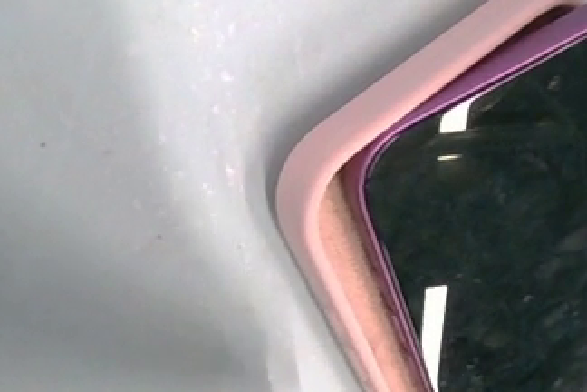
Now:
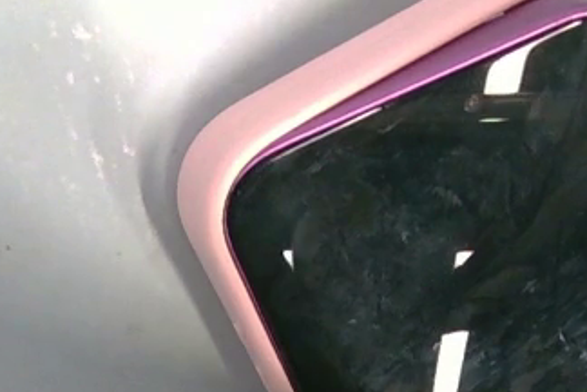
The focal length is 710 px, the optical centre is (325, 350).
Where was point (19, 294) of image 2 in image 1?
[164, 274]
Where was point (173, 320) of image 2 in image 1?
[277, 304]
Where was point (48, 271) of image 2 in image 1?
[186, 257]
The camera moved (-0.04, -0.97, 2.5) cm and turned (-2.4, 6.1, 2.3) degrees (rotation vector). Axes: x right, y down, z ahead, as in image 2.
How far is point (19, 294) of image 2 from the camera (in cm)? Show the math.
Match in image 1: (164, 274)
Lens distortion: small
Without the rotation = (164, 274) rotated by (2.4, -6.1, -2.3) degrees = (77, 249)
Shift in x = 77 − 19 = 58 px
Pixels from centre = 77 − 325 = -248 px
Depth = (focal length × move right − pixels from centre × move ahead) ÷ shift = (710 × (-0.04) − (-248) × 2.5) ÷ 58 = (-28.4 − (-620)) ÷ 58 = 591.6 ÷ 58 = 10.2 cm
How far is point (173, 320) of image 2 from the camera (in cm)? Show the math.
Match in image 1: (277, 304)
Lens distortion: small
Without the rotation = (277, 304) rotated by (2.4, -6.1, -2.3) degrees = (197, 277)
Shift in y = 277 − 320 = -43 px
Pixels from centre = 277 − 350 = -73 px
Depth = (focal length × move down − pixels from centre × move ahead) ÷ shift = (710 × (-0.97) − (-73) × 2.5) ÷ (-43) = (-688.7 − (-182.5)) ÷ (-43) = -506.2 ÷ (-43) = 11.8 cm
